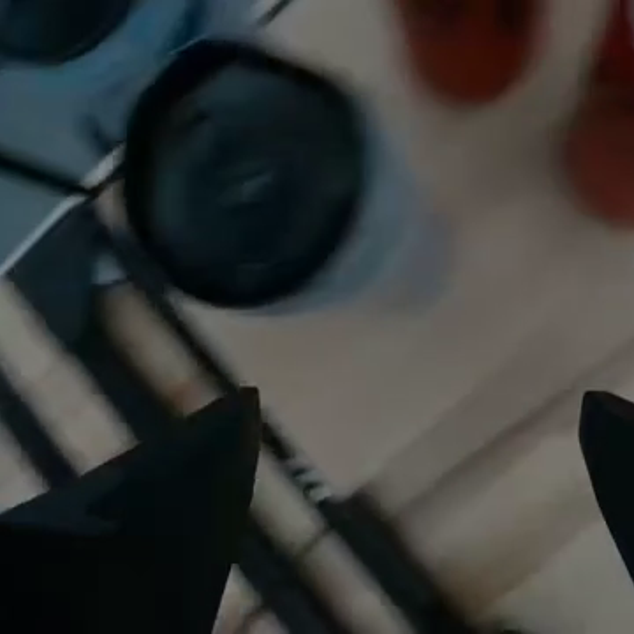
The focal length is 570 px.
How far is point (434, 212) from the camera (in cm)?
25.8
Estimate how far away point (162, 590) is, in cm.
6.5
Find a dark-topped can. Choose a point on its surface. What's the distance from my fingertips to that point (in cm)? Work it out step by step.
Where the fingertips would meet: pixel (437, 422), depth: about 11.0 cm
Dark-topped can: pixel (242, 175), depth: about 11.0 cm
Forward = object depth - fingertip depth = 11.0 - 11.0 = 0.0 cm
Right of the fingertips: about -3.8 cm
Down from the fingertips: about -4.7 cm
Total distance = sqrt(forward^2 + right^2 + down^2) = sqrt(0.0^2 + (-3.8)^2 + (-4.7)^2) = 6.0 cm
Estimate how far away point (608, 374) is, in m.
0.29
